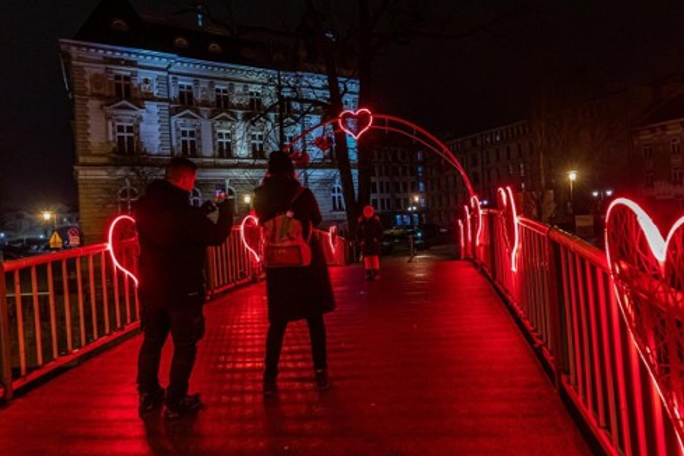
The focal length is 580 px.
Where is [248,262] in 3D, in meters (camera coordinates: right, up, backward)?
(-1.68, -0.61, -10.59)

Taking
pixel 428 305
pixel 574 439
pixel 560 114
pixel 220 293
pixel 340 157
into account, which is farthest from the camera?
pixel 560 114

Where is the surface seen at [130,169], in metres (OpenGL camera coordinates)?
(-15.11, 4.19, -42.59)

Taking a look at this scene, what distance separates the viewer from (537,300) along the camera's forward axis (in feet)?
16.0

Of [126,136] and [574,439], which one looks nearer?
[574,439]

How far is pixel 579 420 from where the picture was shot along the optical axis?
3.61 meters

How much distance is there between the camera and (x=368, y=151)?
1935cm

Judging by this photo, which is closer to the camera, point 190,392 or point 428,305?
point 190,392

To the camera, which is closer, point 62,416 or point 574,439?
point 574,439

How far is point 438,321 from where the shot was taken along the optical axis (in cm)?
647

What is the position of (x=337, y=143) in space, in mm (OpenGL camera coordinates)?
(-131, 2889, -19783)

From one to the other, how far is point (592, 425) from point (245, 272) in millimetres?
7881

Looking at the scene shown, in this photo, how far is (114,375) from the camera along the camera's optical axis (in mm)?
5042

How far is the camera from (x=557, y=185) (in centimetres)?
3362

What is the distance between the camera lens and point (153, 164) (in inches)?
1754

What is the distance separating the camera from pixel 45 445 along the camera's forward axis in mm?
3654

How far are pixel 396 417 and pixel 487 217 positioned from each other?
5935 millimetres

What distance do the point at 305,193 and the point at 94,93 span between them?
144ft

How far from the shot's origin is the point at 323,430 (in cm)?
359

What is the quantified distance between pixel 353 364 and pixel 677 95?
62.1m

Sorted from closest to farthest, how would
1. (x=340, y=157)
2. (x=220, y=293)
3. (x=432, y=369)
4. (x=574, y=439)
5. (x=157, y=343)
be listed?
(x=574, y=439) < (x=157, y=343) < (x=432, y=369) < (x=220, y=293) < (x=340, y=157)

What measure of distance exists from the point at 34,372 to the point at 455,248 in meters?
35.3

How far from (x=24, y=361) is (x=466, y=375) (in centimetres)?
347
